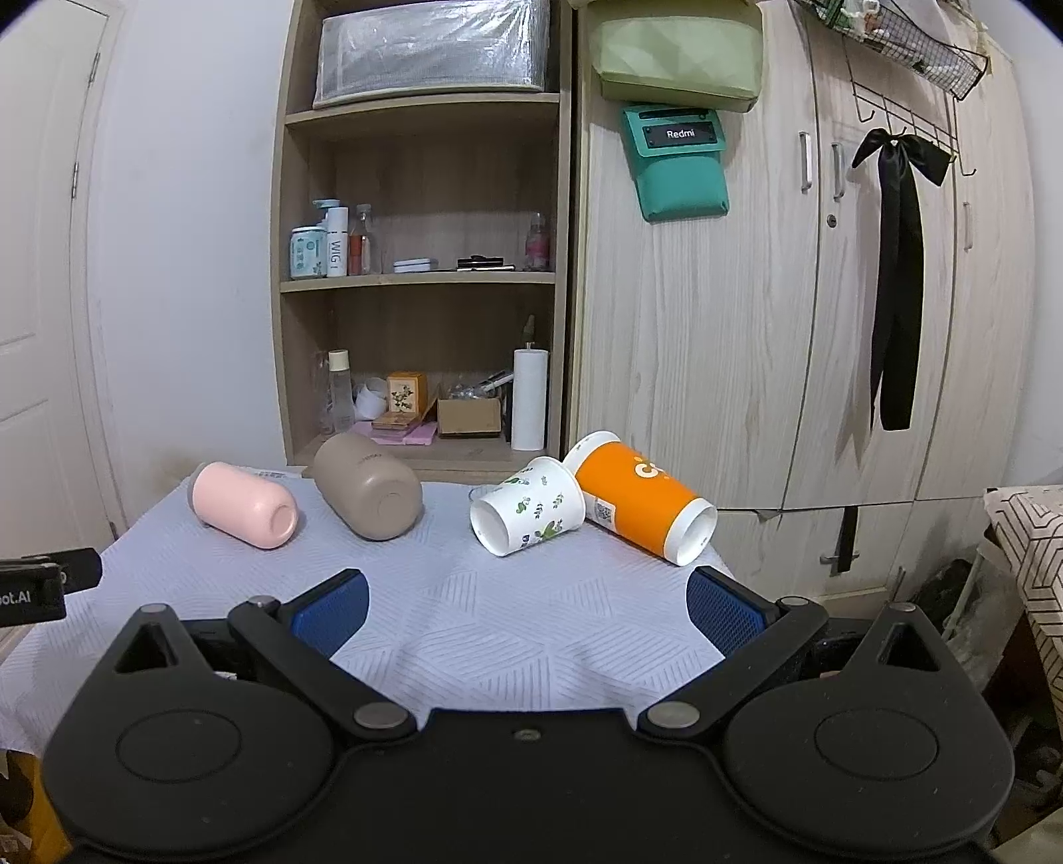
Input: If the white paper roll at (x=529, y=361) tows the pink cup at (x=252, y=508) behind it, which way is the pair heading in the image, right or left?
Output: right
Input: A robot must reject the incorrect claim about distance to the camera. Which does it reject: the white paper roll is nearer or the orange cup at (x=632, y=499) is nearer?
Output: the white paper roll is nearer
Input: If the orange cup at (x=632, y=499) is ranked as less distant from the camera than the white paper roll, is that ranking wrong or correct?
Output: correct
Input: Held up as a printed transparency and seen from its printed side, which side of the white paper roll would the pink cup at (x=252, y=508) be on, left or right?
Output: left
